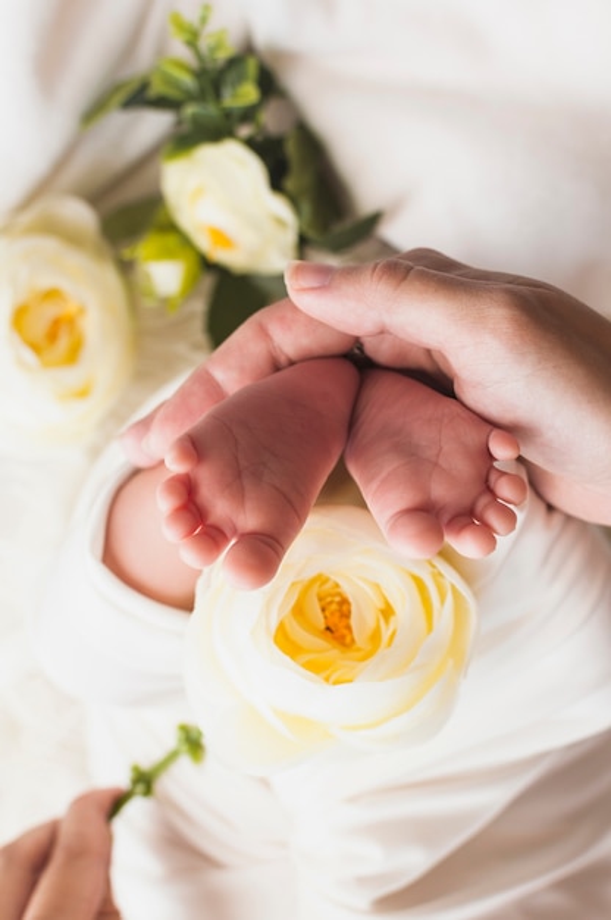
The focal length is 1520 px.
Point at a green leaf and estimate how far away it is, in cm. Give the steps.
Location: (310, 182)
Edges: (297, 125), (322, 235)
Apparent size = sqrt((322 - 297)**2 + (235 - 125)**2) = 113 px
Actual size ~ 4.1 cm
Distance from the camera = focal length * actual size / apparent size = 1520 * 4.1 / 113 = 55.2 cm
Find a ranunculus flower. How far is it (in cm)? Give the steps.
Location: (329, 647)
Edges: (191, 697), (470, 597)
Apparent size = sqrt((470 - 191)**2 + (697 - 597)**2) = 296 px
Actual size ~ 8.3 cm
Distance from the camera = focal length * actual size / apparent size = 1520 * 8.3 / 296 = 42.6 cm
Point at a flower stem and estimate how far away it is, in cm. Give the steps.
Location: (160, 766)
Edges: (109, 814), (200, 732)
Apparent size = sqrt((200 - 109)**2 + (814 - 732)**2) = 122 px
Actual size ~ 4.2 cm
Distance from the camera = focal length * actual size / apparent size = 1520 * 4.2 / 122 = 52.3 cm
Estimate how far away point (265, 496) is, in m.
0.39
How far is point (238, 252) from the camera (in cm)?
54.6
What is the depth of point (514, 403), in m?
0.41
